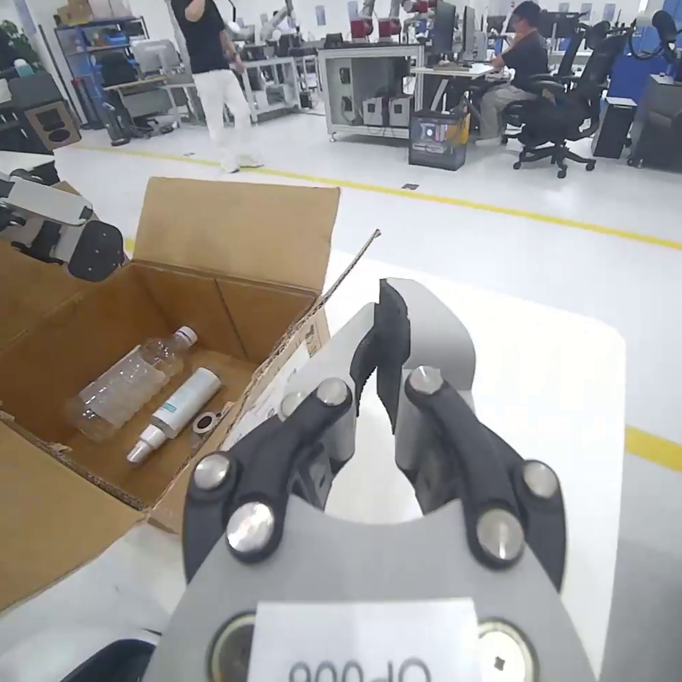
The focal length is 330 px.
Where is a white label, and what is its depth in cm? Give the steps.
Position in the image: (396, 640)
Edges: (252, 640), (478, 640)
Size in pixels = 478 - 252 = 226 px
Physical size ~ 3.3 cm
Distance = focal length * physical size / size in pixels = 330 * 3.3 / 226 = 4.8 cm
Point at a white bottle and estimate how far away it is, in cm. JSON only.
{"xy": [178, 409], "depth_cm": 39.4}
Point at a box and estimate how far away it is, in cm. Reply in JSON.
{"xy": [227, 260], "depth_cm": 40.4}
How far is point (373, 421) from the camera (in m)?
0.429
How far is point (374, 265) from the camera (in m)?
0.699
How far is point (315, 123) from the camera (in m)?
4.412
